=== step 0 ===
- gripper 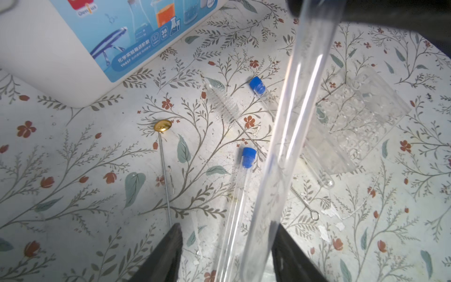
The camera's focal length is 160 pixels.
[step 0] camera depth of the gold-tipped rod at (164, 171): 0.170m
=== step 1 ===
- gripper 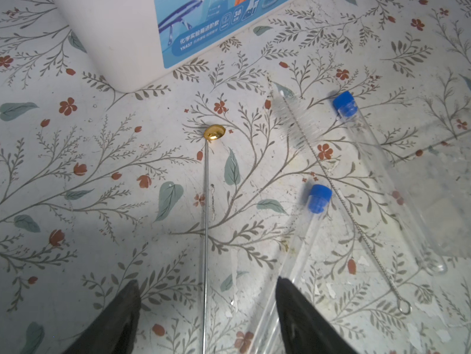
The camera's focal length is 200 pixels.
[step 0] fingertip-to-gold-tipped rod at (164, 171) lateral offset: Left by 0.064m
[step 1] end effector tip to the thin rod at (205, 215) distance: 0.074m
